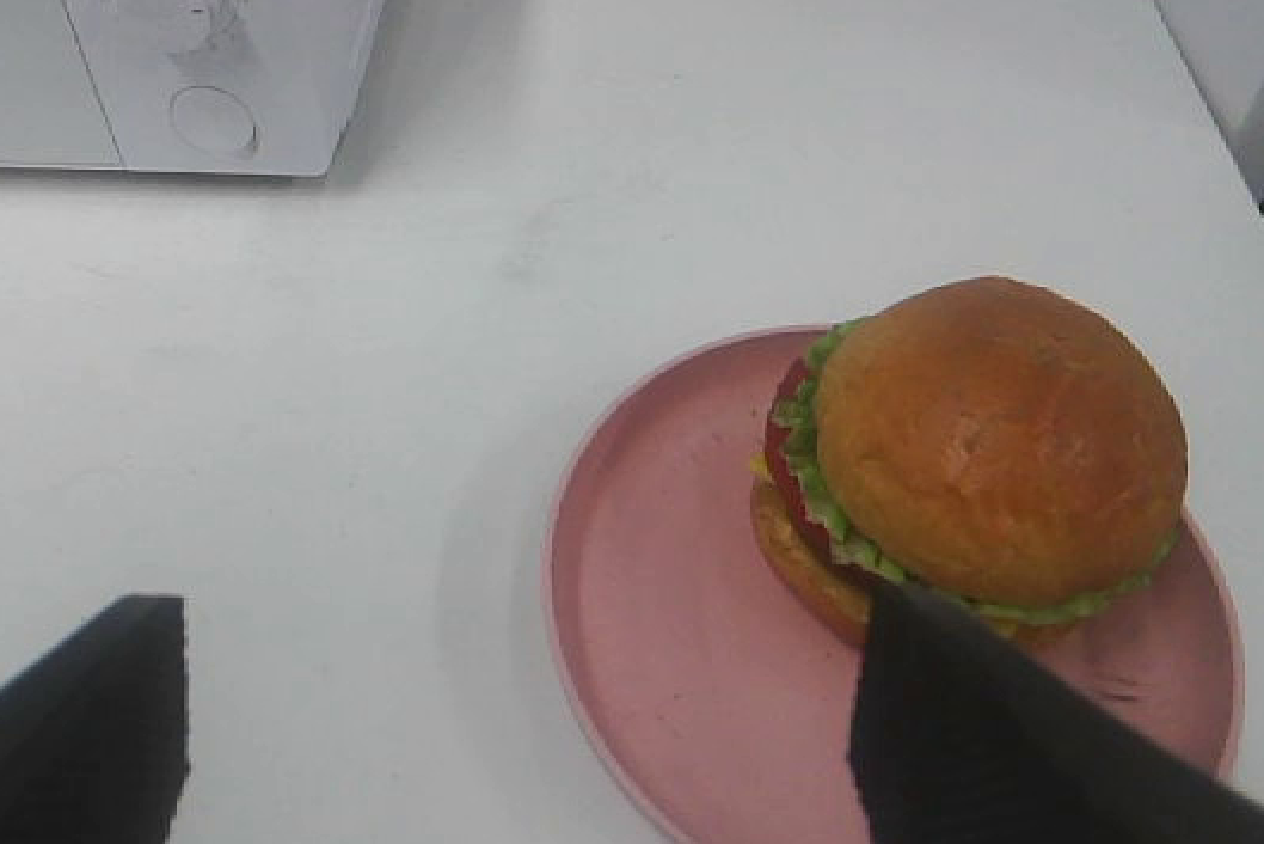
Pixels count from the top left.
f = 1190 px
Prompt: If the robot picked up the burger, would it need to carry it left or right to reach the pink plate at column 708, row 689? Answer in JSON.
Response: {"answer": "left"}

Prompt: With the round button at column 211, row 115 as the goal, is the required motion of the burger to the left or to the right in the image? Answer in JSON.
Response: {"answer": "left"}

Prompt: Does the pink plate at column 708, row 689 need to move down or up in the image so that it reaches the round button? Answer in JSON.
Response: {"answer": "up"}

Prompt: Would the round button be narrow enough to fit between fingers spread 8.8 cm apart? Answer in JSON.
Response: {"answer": true}

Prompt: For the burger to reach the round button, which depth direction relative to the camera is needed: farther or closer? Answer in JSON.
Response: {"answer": "farther"}

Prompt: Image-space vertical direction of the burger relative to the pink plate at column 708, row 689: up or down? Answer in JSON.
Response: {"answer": "up"}

